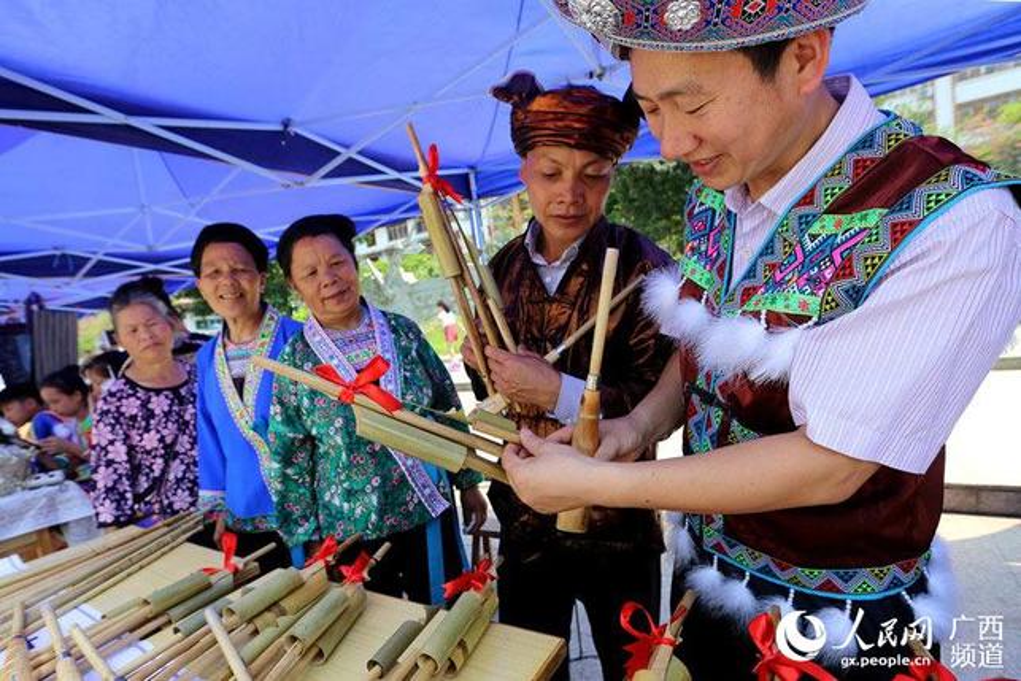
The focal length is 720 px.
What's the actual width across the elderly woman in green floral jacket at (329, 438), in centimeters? 50.2 cm
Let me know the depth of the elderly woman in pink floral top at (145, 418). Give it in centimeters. The elderly woman in pink floral top at (145, 418) sits about 211.3 cm away.
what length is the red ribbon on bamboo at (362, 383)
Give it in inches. Approximately 5.8 in.
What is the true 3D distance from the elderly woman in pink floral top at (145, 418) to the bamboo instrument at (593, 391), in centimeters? Somewhere around 159.0 cm.
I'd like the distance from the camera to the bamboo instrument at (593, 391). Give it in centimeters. Roughly 107.6 cm from the viewpoint.
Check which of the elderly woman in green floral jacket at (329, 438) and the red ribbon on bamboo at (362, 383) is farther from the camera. It would be the elderly woman in green floral jacket.
